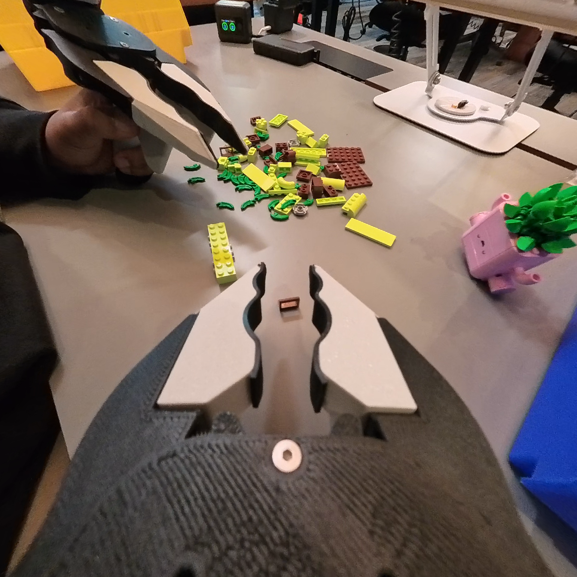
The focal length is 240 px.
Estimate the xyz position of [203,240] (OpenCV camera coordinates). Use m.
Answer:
(-0.082, -0.046, 0.232)

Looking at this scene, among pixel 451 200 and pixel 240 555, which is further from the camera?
pixel 451 200

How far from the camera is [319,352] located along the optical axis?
79 mm

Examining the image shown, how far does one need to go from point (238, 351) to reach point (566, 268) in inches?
12.34

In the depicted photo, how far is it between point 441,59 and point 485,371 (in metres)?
2.203

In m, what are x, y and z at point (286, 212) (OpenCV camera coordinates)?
(-0.002, -0.079, 0.252)

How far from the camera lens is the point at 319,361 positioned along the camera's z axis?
75 mm

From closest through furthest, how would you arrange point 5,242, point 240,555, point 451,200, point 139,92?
point 240,555
point 139,92
point 5,242
point 451,200

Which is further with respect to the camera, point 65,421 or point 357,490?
point 65,421

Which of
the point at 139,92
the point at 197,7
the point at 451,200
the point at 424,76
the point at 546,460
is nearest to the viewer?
the point at 546,460

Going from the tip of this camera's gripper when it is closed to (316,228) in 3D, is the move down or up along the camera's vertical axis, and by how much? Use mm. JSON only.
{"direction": "up", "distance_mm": 46}

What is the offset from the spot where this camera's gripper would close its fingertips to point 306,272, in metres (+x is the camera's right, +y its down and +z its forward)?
(0.016, 0.000, 0.063)

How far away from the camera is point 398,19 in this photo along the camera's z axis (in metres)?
1.367

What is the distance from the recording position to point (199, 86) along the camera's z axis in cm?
21.1

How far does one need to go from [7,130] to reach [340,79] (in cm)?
51.0

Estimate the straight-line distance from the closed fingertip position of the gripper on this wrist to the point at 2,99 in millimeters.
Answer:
351

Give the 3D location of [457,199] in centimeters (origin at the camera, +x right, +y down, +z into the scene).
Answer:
(19.4, -10.3, 27.8)

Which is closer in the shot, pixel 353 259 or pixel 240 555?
pixel 240 555

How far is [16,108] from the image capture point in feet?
0.807

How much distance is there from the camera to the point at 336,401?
0.231ft

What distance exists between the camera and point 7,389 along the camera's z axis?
145 mm

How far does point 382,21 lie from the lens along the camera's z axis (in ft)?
5.338

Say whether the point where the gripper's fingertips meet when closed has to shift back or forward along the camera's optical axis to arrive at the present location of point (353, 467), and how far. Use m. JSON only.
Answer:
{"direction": "back", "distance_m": 0.104}

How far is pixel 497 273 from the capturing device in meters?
0.198

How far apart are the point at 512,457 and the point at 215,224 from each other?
26.9cm

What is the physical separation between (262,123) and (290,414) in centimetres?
37.1

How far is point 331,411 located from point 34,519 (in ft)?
0.650
